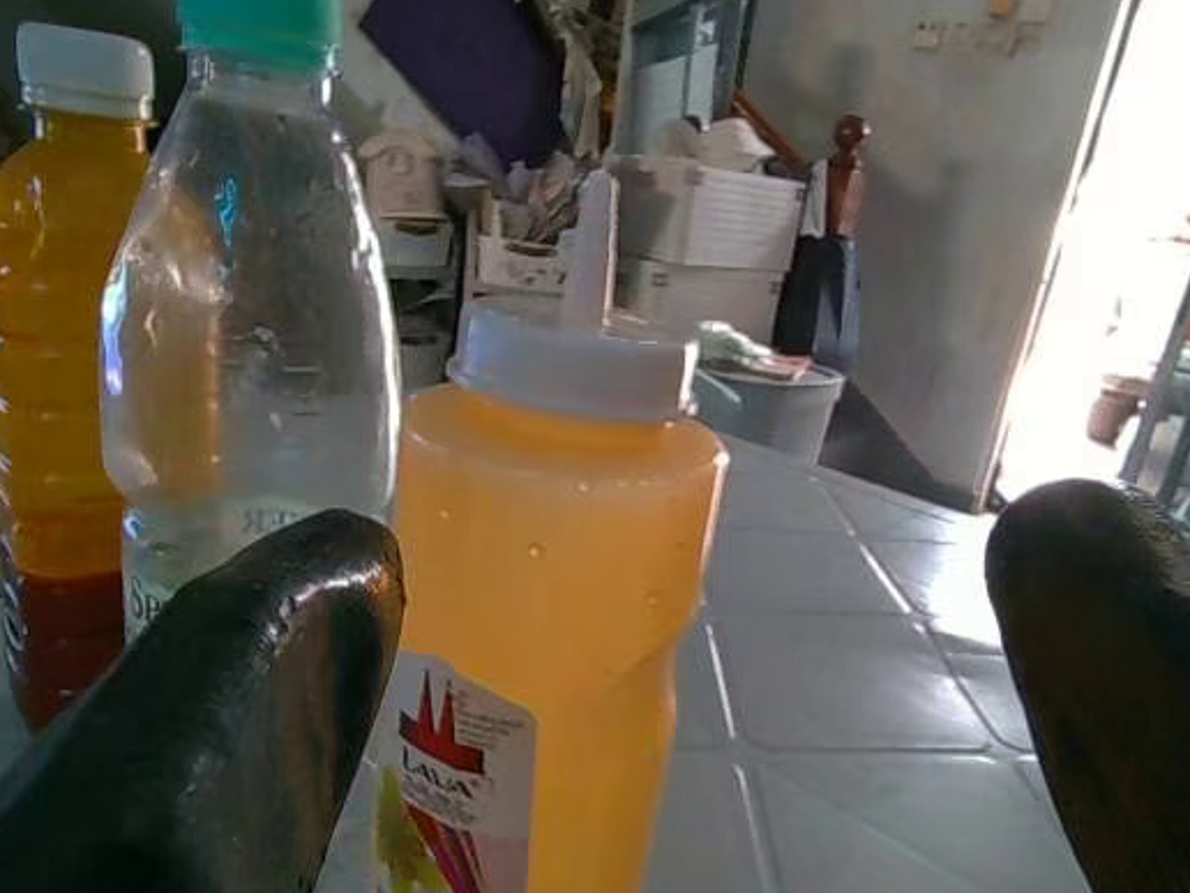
Hey, could you tell me where the sauce bottle sits relative to the gripper camera? Give me x, y, z in mm, with the axes defined as x right, y down, z forward. Answer: [-149, -74, 239]
